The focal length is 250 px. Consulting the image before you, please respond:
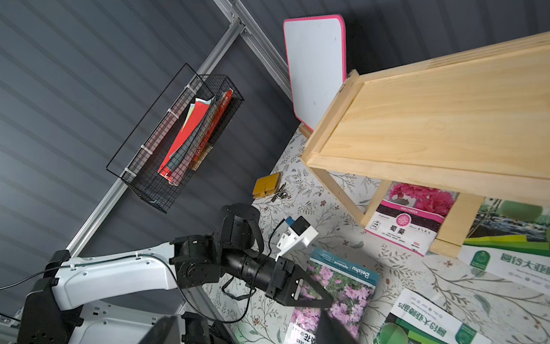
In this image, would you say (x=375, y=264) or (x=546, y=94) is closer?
(x=546, y=94)

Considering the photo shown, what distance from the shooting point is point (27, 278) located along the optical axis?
546 millimetres

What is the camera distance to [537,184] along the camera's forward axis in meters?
0.218

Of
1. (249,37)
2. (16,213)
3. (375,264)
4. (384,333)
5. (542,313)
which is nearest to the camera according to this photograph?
(542,313)

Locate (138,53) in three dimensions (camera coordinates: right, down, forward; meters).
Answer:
(-0.376, -0.301, 0.669)

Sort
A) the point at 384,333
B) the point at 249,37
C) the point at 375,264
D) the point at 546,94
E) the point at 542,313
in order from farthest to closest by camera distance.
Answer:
the point at 249,37 → the point at 375,264 → the point at 384,333 → the point at 542,313 → the point at 546,94

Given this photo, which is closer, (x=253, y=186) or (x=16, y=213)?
(x=16, y=213)

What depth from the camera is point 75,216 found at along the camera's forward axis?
1.983 feet

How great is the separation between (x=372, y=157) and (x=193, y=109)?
542 mm

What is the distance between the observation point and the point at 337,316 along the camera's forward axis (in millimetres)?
439

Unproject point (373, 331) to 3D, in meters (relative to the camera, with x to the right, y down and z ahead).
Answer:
(0.161, 0.248, 0.422)

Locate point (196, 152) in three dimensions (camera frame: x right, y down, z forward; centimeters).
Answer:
(-20.6, -4.7, 63.3)

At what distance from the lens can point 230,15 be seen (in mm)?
804

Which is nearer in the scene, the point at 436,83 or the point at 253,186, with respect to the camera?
the point at 436,83

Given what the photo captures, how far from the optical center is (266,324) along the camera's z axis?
1.818 feet

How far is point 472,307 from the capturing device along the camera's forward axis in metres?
0.368

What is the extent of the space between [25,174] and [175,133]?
367 millimetres

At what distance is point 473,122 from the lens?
0.943 ft

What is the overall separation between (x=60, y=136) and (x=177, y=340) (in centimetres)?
72.1

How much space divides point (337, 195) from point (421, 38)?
40.7 centimetres

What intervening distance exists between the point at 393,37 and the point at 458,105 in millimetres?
416

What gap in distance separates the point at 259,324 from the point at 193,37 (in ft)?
2.490

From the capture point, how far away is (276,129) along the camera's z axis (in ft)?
3.167
